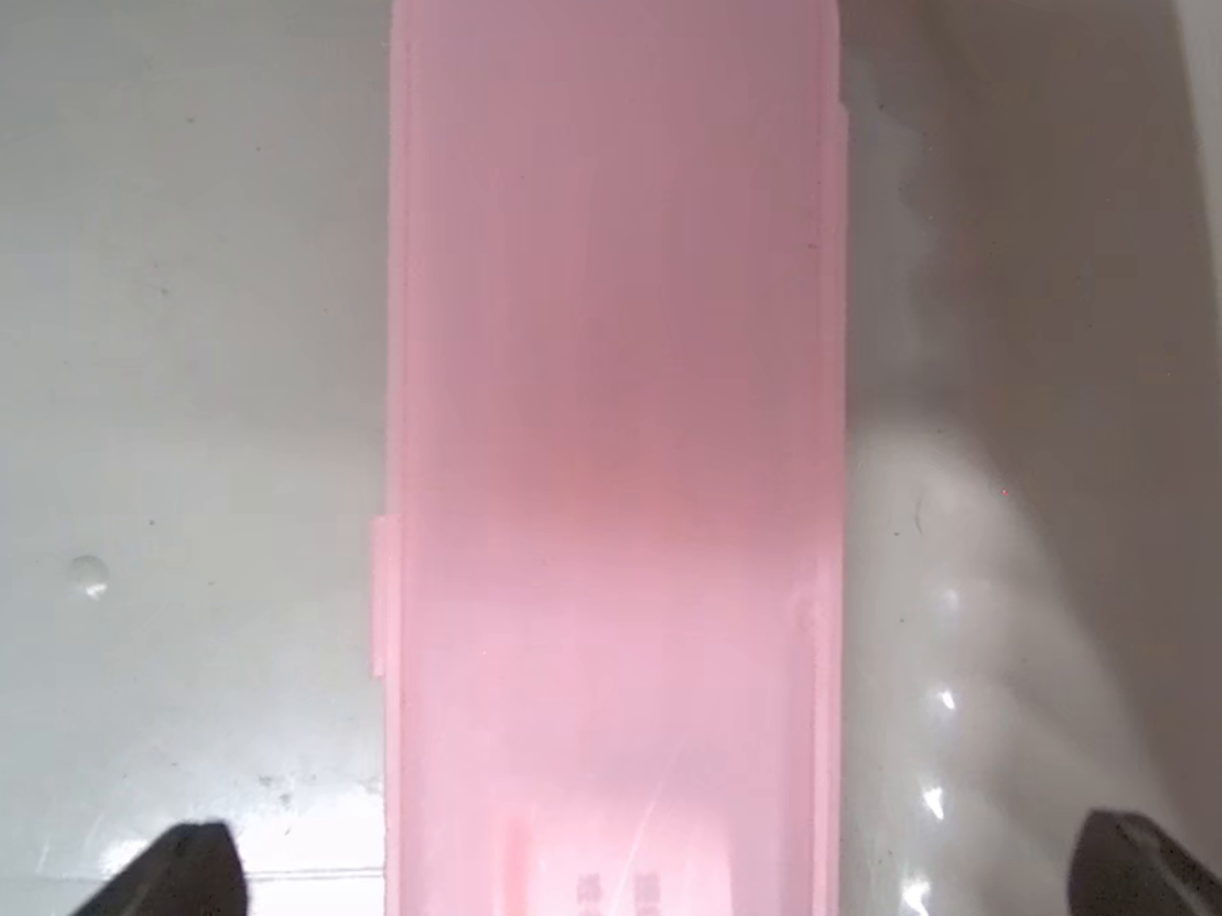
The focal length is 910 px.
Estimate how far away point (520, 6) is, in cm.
12.6
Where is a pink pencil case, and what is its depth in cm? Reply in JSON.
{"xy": [619, 156], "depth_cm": 12.8}
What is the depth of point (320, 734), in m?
0.156
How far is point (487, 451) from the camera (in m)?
0.127
